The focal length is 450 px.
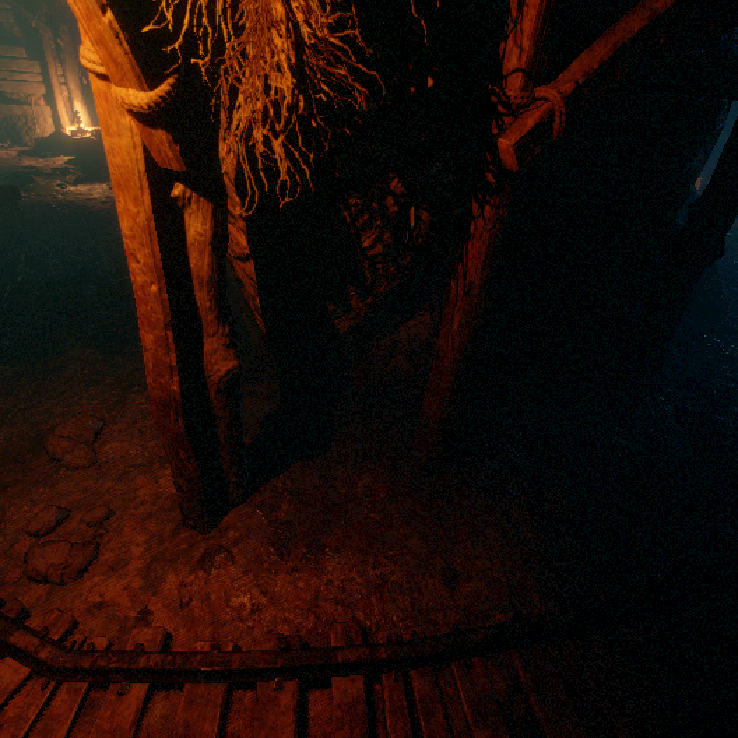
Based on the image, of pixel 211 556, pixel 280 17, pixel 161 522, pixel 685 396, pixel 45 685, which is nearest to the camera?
pixel 280 17

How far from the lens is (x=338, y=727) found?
2.48 meters

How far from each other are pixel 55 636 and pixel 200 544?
910 millimetres

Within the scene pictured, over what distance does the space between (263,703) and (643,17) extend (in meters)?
4.18

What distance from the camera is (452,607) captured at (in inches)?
122

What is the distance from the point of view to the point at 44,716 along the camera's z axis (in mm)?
2473

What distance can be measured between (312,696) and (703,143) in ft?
17.6

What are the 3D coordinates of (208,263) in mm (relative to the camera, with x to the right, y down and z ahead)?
(-827, -549, 2317)

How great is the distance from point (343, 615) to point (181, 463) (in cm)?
149

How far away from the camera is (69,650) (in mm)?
2590

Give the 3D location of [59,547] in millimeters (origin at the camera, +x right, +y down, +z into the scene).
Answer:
(-2099, 1204, 3124)

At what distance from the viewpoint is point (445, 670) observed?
282 cm

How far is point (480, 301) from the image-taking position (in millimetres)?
3040

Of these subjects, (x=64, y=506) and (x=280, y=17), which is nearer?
(x=280, y=17)

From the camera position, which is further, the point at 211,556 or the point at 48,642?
the point at 211,556

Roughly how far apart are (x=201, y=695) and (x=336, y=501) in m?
1.60

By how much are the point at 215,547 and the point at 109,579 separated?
0.70 meters

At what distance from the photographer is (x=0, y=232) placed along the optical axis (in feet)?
23.5

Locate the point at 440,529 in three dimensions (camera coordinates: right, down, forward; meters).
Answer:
(0.56, 1.25, 3.53)

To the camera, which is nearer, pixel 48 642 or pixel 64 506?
pixel 48 642

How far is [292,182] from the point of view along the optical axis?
103 inches

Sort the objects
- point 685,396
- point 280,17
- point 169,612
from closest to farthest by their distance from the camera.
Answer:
point 280,17 < point 169,612 < point 685,396

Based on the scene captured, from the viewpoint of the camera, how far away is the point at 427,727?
8.25 feet
